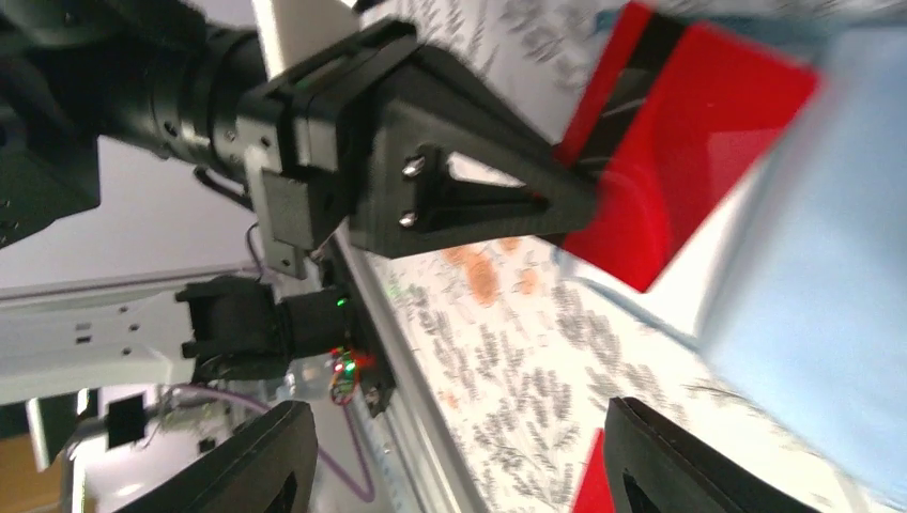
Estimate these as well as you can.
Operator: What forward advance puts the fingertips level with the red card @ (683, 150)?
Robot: 6.9 cm.
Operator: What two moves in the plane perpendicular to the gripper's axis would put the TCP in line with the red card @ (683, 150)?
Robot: Right: 6.5 cm and up: 4.3 cm.
